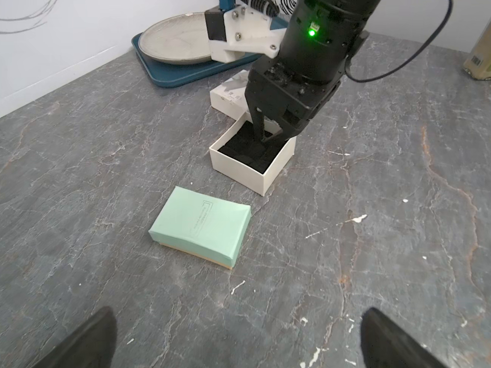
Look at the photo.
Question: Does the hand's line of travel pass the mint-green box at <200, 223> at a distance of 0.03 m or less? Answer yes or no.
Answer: No.

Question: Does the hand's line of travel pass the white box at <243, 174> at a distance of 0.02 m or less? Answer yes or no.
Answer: No.

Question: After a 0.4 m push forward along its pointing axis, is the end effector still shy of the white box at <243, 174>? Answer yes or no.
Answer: No.

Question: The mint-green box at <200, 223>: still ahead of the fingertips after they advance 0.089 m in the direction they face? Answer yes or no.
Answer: Yes.

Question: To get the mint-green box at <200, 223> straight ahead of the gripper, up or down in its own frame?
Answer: Down.

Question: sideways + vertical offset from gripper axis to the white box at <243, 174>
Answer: 0.004 m to the right / 0.039 m down.

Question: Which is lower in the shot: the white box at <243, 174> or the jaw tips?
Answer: The jaw tips.

